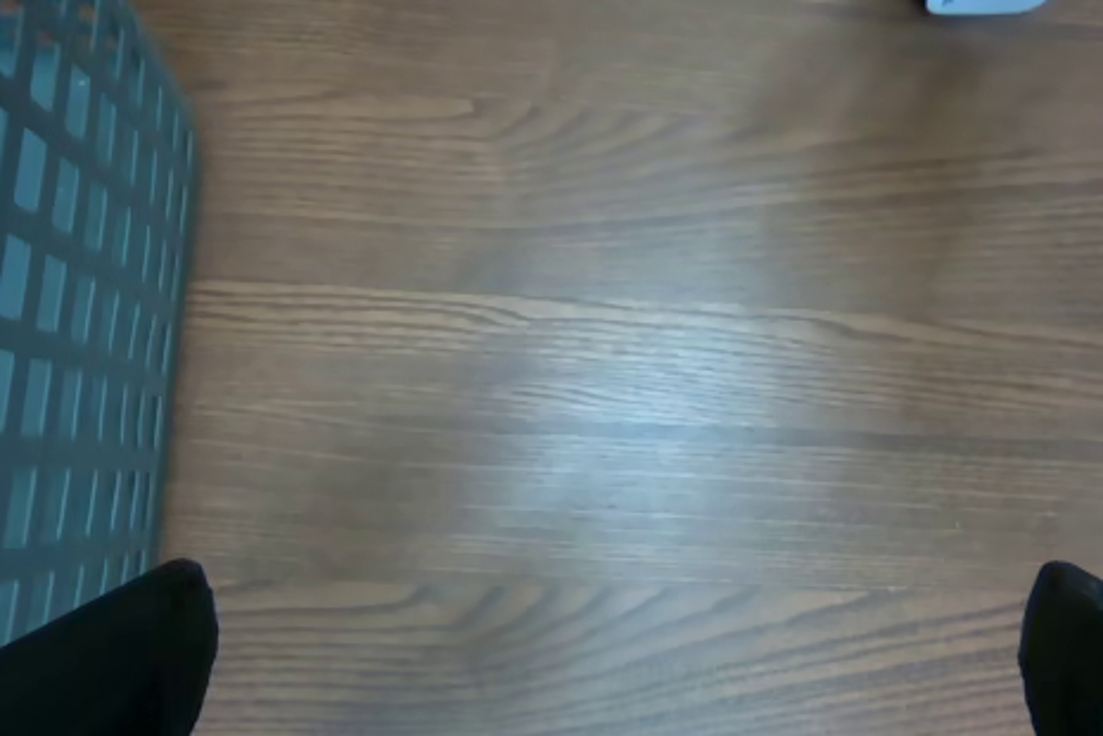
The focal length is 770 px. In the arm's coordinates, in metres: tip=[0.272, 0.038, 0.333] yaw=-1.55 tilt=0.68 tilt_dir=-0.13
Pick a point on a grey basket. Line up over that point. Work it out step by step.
Grey basket: at (20, 165)
Spot straight below the gripper: (531, 521)
Gap right in the image ~ -0.174 m
Gap up in the image ~ 0.117 m
Image right, in the arm's axes = (cos(yaw), sin(yaw)) = (cos(-1.55), sin(-1.55)) = (0.021, -1.000)
Image up, in the arm's axes = (-sin(yaw), cos(yaw)) = (1.000, 0.021)
Move = gap right * image right + gap up * image up = -0.174 * (0.021, -1.000) + 0.117 * (1.000, 0.021) = (0.113, 0.176) m
Goal = tip + move = (0.272, 0.038) + (0.113, 0.176) = (0.385, 0.214) m
Length of the move = sqrt(0.113**2 + 0.176**2) = 0.209 m
Lined up to begin with (within 0.02 m)? 0.209 >= 0.02, so no
